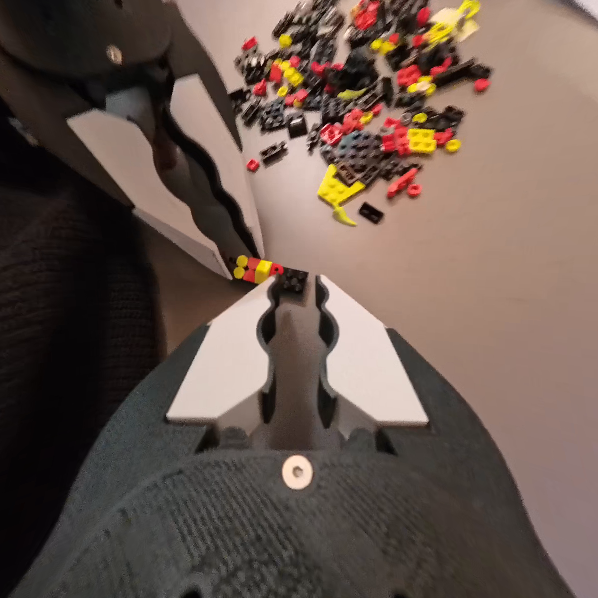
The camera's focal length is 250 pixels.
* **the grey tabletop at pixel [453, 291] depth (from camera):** 15.6 cm
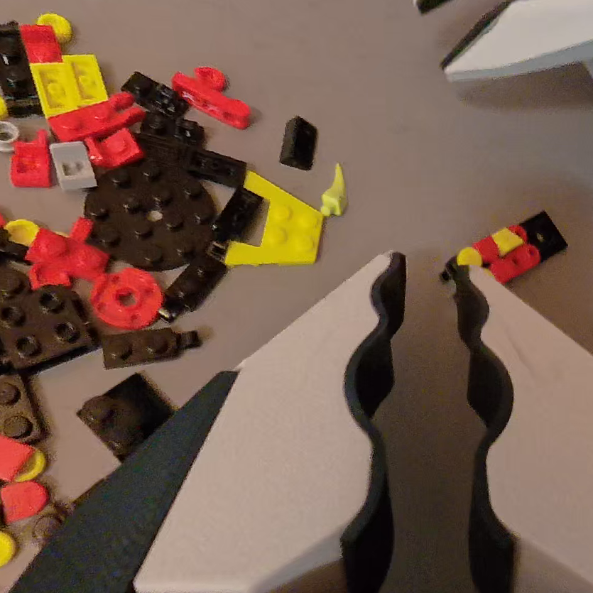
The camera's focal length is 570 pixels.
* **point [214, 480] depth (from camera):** 8.1 cm
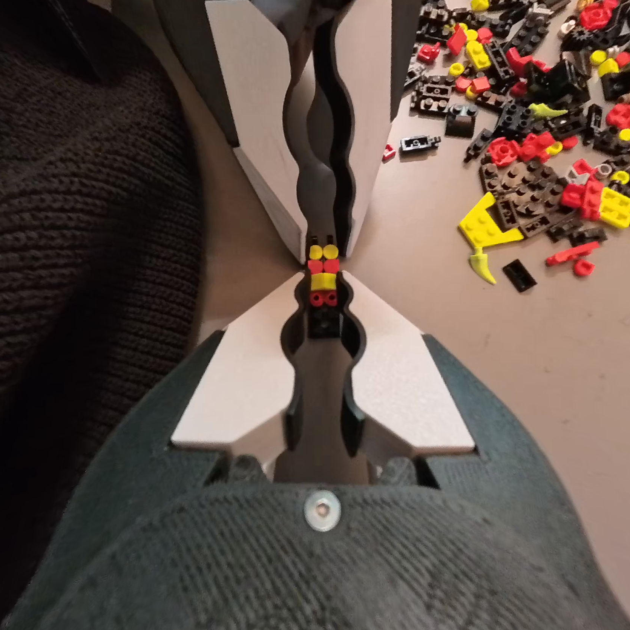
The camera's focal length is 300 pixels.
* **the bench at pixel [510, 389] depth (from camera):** 14.8 cm
